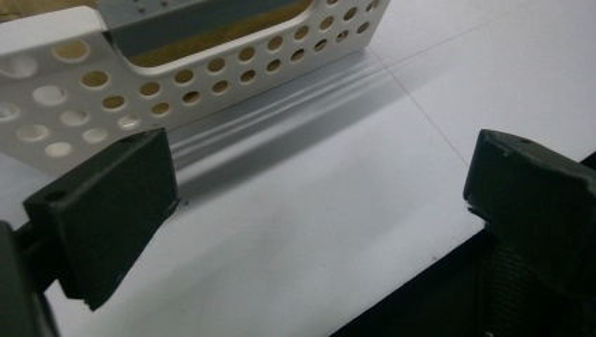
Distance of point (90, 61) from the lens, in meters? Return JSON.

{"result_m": 0.098}

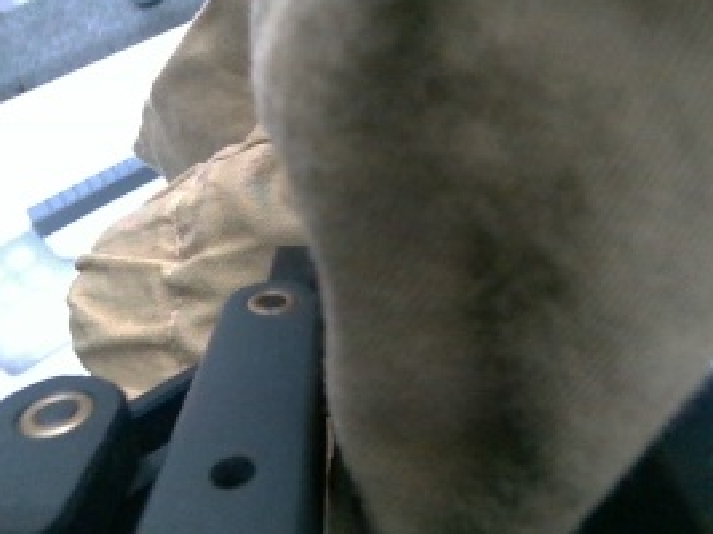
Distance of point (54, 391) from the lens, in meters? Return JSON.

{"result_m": 0.069}

